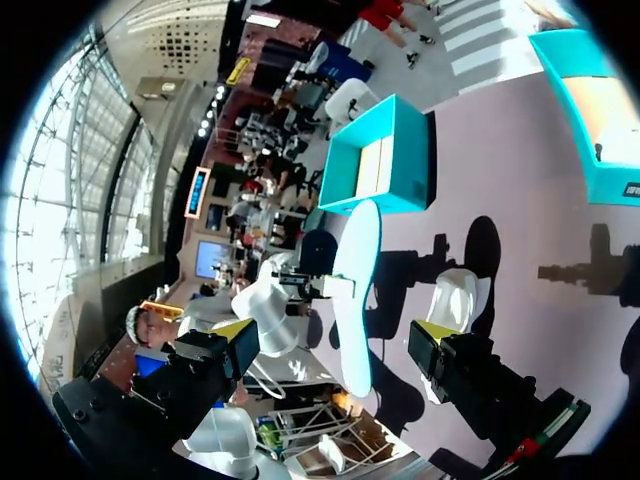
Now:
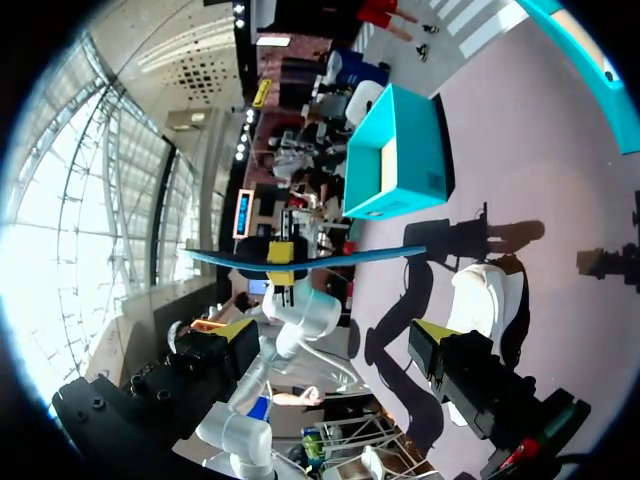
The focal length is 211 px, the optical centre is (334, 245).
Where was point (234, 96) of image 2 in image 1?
[209, 70]
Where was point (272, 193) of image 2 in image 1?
[228, 174]
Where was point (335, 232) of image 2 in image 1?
[290, 220]
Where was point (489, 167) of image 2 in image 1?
[471, 188]
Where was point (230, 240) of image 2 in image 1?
[181, 219]
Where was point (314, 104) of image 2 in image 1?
[287, 89]
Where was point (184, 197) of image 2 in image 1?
[141, 170]
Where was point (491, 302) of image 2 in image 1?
[467, 301]
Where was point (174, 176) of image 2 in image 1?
[134, 146]
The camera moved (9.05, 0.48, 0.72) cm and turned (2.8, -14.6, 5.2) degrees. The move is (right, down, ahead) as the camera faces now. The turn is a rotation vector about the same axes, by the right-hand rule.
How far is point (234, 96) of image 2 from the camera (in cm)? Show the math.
In image 1: (209, 70)
Lens distortion: too large to triangulate
Estimated depth ≈ 449.0 cm
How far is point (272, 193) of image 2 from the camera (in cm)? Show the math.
In image 1: (228, 174)
Lens distortion: too large to triangulate
Estimated depth ≈ 661.4 cm
